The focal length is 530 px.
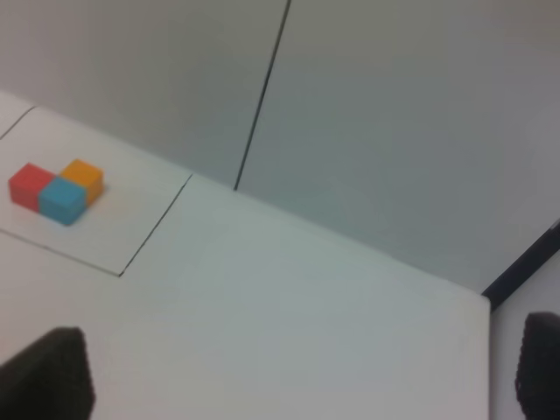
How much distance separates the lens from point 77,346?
0.115 metres

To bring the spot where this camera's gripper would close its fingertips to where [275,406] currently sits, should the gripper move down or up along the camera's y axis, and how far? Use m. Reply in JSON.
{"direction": "down", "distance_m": 0.190}

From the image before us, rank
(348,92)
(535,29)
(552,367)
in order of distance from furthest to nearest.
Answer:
(348,92), (535,29), (552,367)

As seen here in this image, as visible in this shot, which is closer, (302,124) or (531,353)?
(531,353)

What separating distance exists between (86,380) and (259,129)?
65.0 centimetres

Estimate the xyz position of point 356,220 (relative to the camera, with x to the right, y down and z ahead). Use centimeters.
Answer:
(12.0, 1.2, 80.6)

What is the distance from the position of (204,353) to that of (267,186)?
28.8 centimetres

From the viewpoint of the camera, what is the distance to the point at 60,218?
2.274ft

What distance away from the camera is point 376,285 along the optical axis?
2.577 feet

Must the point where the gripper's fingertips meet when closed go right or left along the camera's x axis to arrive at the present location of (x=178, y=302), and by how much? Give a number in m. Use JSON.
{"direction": "left", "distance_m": 0.131}

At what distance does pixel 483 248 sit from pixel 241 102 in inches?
15.95

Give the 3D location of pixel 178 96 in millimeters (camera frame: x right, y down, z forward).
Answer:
(-142, -166, 753)

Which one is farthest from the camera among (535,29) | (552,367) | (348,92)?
(348,92)

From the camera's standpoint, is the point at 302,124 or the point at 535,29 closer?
the point at 535,29

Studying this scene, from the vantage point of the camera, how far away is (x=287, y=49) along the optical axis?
65.6 centimetres

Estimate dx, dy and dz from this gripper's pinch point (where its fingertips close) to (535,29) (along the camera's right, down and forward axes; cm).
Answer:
(26.6, -22.4, 44.0)

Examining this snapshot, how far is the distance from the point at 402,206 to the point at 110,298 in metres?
0.417

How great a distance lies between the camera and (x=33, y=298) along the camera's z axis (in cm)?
62.1

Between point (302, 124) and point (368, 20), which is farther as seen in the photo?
point (302, 124)

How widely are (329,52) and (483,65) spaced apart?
177mm

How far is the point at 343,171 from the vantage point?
754 mm

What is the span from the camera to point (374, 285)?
784 millimetres

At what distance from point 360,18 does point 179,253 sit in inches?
14.98

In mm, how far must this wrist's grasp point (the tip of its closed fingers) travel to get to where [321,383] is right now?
554

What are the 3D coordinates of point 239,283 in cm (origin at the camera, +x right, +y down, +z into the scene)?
(-5.3, 9.6, 71.7)

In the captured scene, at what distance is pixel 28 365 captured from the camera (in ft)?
0.319

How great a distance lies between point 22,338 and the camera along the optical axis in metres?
0.583
